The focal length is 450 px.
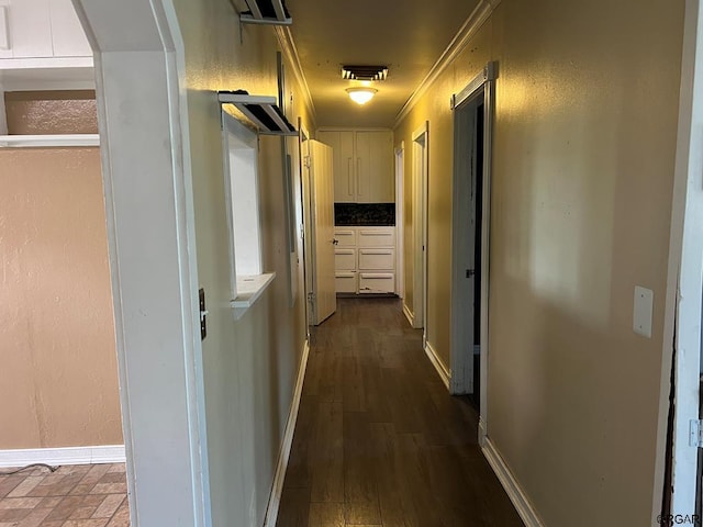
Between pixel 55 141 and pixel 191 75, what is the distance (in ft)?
5.08

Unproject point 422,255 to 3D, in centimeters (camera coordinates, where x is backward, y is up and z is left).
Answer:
(-470, 9, -74)

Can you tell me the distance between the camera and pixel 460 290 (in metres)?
3.18

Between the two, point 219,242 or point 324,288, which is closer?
point 219,242

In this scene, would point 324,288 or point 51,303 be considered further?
point 324,288

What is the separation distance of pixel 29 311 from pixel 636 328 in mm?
2660

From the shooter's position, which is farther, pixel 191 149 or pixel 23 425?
pixel 23 425

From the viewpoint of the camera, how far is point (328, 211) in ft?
18.0

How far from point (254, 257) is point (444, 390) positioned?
2.04 m

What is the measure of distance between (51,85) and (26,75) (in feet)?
0.40

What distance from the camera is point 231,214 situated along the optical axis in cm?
148

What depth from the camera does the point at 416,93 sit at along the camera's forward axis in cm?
434

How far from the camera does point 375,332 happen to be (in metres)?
4.87

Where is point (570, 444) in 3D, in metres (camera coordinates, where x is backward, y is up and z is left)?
(-1.56, -0.63, -0.76)

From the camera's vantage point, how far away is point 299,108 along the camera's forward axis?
3.79 meters

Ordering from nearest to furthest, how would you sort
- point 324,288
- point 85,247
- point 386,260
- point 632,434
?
1. point 632,434
2. point 85,247
3. point 324,288
4. point 386,260

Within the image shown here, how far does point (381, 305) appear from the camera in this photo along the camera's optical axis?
6.09 m

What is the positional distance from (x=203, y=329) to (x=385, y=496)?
150 centimetres

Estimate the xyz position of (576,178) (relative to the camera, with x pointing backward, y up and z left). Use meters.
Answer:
(-1.50, 0.28, -0.75)

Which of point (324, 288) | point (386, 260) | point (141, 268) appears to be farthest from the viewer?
point (386, 260)

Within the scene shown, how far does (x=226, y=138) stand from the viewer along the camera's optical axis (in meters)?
1.45

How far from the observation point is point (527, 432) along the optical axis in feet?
6.34

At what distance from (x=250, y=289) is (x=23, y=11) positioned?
68.0 inches
